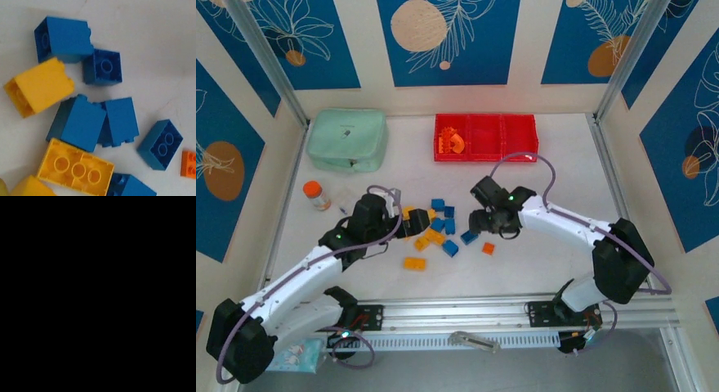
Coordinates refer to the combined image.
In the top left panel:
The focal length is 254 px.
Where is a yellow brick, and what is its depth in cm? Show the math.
Pixel: (76, 169)
Endpoints: (43, 158), (110, 180)
Apparent size = √((110 − 43)² + (180 − 158)²) = 71 px
Real size ≈ 6.2 cm
Distance from the camera = focal length × real size ÷ apparent size = 254 × 6.2 ÷ 71 = 22.2 cm
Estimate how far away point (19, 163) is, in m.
0.202
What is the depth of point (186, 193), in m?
0.315
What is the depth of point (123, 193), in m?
0.222
